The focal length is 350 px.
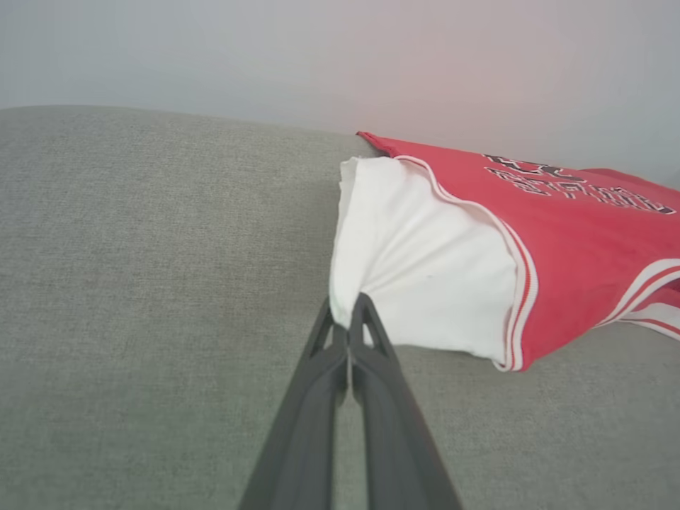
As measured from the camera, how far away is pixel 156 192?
240 millimetres

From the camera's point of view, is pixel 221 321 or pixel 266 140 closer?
pixel 221 321

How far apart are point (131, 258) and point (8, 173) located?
0.125m

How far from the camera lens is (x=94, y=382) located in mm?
175

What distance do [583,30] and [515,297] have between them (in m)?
0.376

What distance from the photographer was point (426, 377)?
197 millimetres

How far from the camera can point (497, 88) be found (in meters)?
0.425

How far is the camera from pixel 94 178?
0.791ft

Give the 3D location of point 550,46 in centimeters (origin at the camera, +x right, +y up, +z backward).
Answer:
(24.5, 24.3, -37.6)

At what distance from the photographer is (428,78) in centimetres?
41.3

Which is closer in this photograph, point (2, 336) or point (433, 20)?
point (2, 336)

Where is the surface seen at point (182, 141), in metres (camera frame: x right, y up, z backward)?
(-0.122, 0.089, -0.269)

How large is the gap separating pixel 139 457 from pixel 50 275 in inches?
4.67

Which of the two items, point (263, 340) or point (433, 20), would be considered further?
point (433, 20)

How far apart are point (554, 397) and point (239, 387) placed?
0.181 metres

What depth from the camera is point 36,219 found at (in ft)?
0.723

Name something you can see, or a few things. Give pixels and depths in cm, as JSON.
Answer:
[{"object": "garment", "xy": [575, 234], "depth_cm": 21.7}]

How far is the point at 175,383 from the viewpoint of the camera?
179 mm
